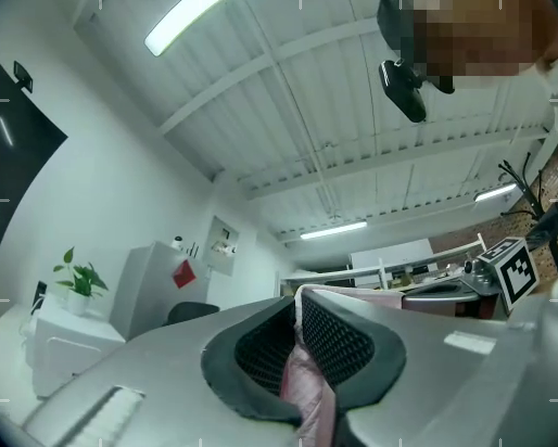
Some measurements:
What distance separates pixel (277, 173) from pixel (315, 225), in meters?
About 1.62 m.

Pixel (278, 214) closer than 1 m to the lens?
Nope.

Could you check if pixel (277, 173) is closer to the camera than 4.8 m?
Yep.

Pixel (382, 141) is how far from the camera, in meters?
About 1.58 m.

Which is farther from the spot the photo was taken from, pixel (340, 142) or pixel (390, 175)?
Pixel (390, 175).

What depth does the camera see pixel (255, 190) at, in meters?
About 2.52 m.

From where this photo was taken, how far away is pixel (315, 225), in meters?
About 3.41 m.

